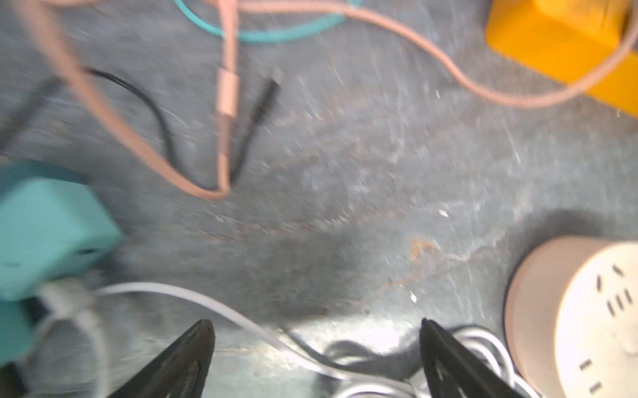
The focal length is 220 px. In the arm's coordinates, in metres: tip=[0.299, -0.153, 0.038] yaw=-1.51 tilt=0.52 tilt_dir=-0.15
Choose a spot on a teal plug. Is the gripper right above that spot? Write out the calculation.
Teal plug: at (58, 228)
Going straight down, the gripper lands at: (307, 298)
Error right in the image ≈ -0.110 m
Error up in the image ≈ 0.042 m
Image right, in the arm's axes = (cos(yaw), sin(yaw)) = (cos(-1.51), sin(-1.51)) = (0.061, -0.998)
Image up, in the arm's axes = (-sin(yaw), cos(yaw)) = (0.998, 0.061)
Move = error right × image right + error up × image up = -0.110 × (0.061, -0.998) + 0.042 × (0.998, 0.061) = (0.035, 0.112) m
Target = tip + move = (0.299, -0.153) + (0.035, 0.112) = (0.334, -0.041) m
Distance to move = √(0.035² + 0.112²) = 0.117 m
Lined up (within 0.02 m)? 0.117 ≥ 0.02, so no
